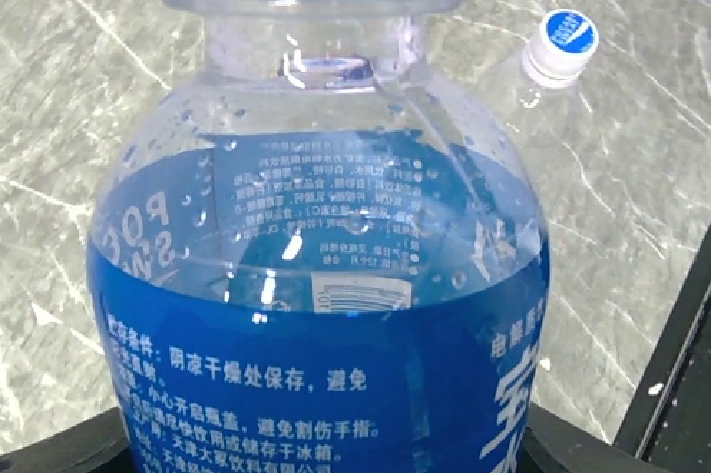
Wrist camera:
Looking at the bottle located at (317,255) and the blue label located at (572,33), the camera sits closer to the bottle.
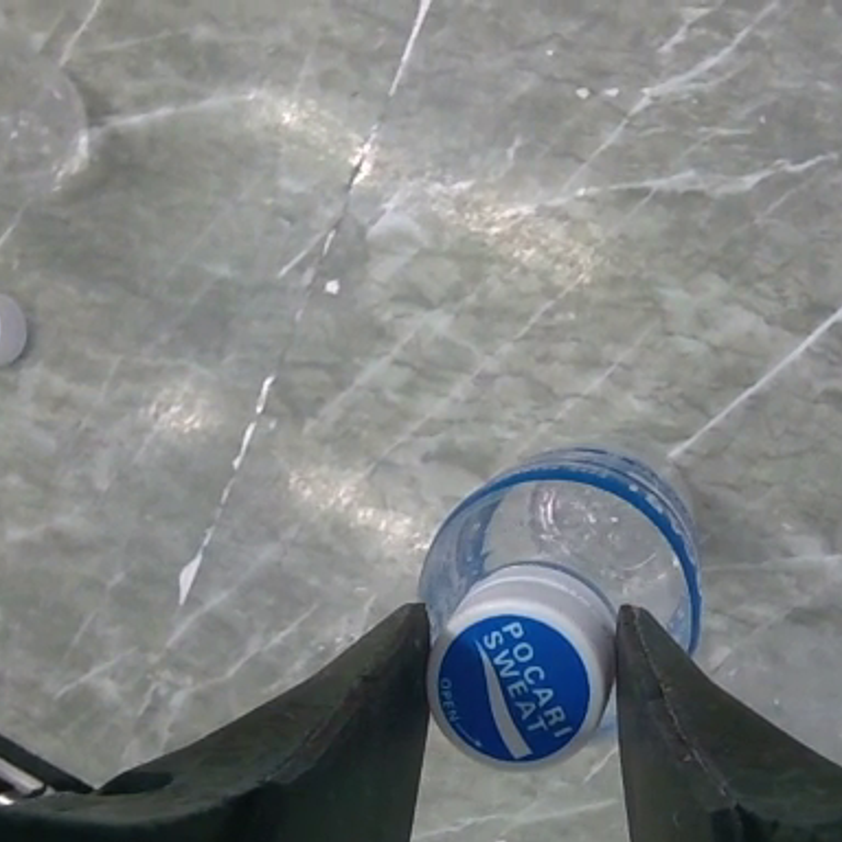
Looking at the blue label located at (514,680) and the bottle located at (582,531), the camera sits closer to the blue label.
